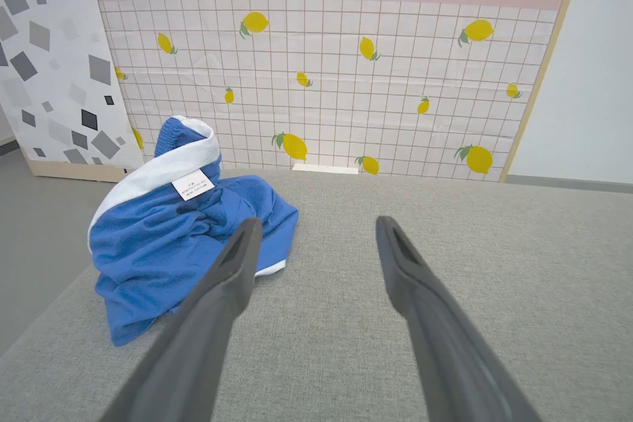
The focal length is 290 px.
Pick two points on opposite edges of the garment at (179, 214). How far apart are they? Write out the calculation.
Real size ≈ 16.4 cm
Edges: (92, 257), (259, 177)
Size in the image = √((259 - 92)² + (257 - 177)²) = 185 px
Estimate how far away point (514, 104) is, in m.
0.80
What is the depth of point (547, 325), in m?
0.22
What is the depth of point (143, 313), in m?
0.21
